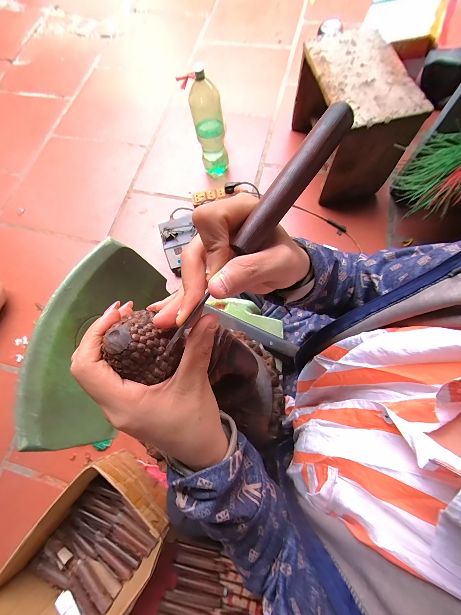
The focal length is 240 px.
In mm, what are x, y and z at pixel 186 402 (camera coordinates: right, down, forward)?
(-30, 65, 167)

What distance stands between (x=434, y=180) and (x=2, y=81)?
1.897 metres

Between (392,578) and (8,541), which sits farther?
(8,541)

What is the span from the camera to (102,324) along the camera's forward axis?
0.501 ft

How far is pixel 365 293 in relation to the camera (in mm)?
306

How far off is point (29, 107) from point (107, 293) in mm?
1412

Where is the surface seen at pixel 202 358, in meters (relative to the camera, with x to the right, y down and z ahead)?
(-0.019, 0.034, 0.164)

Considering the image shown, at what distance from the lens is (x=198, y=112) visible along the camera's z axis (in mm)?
783

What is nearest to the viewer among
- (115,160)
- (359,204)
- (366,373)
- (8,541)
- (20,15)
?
(366,373)

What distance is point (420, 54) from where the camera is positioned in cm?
75.6

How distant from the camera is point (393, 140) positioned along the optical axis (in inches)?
27.15

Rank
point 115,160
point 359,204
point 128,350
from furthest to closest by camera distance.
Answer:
point 115,160, point 359,204, point 128,350

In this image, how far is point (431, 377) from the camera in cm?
19.4

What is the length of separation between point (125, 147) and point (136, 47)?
0.632m

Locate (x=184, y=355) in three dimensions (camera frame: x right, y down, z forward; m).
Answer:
(-0.031, 0.032, 0.163)

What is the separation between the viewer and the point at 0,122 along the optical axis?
1.130m

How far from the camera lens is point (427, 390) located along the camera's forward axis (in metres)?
0.196

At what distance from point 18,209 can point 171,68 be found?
95.2 cm

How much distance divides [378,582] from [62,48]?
81.09 inches

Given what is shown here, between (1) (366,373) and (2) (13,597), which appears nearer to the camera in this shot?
(1) (366,373)

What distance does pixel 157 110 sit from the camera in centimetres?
107.8

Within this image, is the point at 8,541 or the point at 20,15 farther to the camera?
the point at 20,15

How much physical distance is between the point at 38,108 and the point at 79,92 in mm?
220
